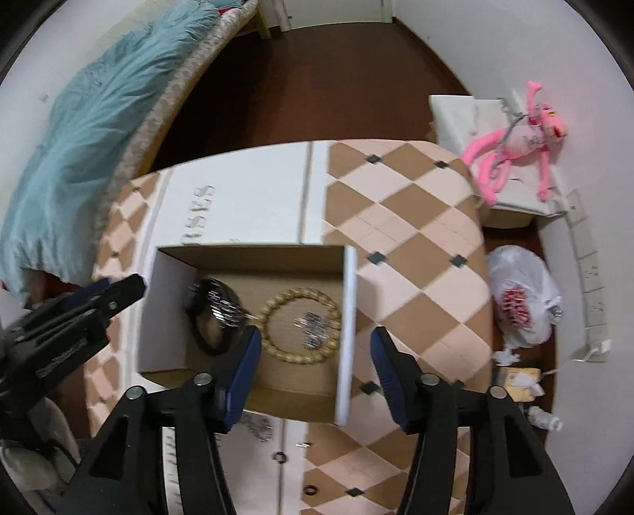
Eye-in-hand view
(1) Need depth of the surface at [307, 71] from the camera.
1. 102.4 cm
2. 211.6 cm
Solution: 1
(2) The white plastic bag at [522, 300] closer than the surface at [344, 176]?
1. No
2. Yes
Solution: 1
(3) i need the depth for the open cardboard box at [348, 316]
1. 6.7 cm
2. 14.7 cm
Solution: 2
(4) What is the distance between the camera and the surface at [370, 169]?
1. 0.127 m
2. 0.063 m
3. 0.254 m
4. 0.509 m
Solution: 3
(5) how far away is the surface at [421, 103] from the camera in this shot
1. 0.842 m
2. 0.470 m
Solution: 1
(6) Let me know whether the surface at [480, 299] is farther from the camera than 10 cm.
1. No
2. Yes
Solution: 2
